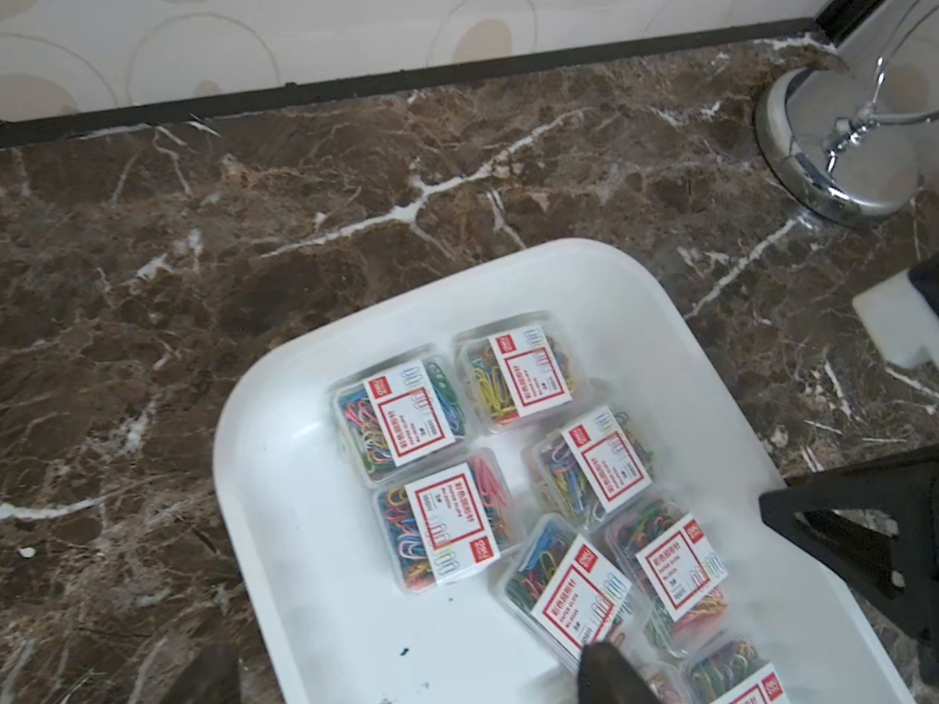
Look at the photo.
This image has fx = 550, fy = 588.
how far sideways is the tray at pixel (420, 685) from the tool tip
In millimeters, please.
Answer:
7 right
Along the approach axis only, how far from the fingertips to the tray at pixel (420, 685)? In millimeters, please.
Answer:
112
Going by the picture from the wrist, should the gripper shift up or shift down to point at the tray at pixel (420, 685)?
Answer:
down
